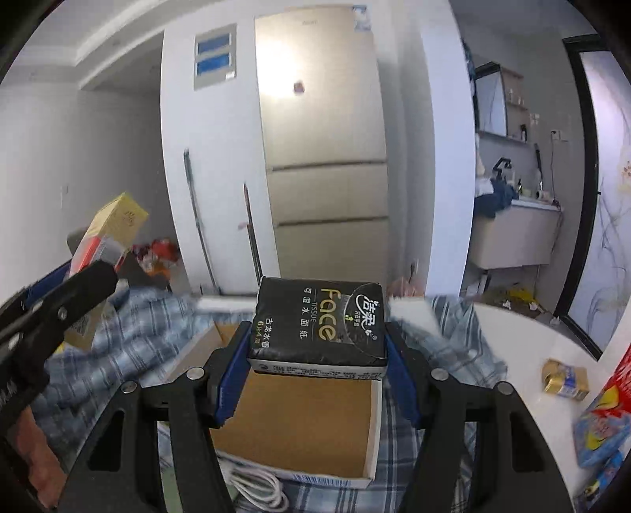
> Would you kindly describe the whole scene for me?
A gripper holds a packet above a round white table covered with a plaid cloth, an open box and some bundled cable, with colorful packages off to the sides. Behind the table are a tall refrigerator set among white cabinets and, to the right, a washbasin area with a mirror beside a dark-framed door.
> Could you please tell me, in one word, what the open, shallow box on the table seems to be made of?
Cardboard
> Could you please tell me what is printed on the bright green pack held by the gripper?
The pack in the gripper is actually black, not bright green, and it has the word "Face" printed on it.
> What's the camera's distance to the black Face tissue pack located at (318,323)? In mm, please.
That's 107mm.
